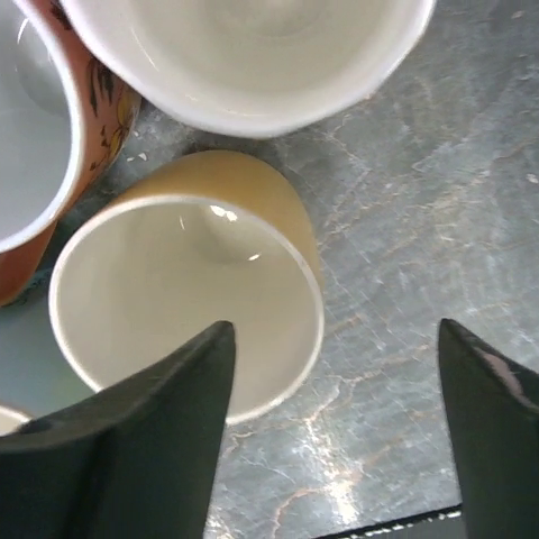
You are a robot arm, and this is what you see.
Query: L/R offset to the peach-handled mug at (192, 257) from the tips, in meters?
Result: left: 0.069 meters
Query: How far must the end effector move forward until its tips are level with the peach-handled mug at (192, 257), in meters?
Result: 0.073 meters
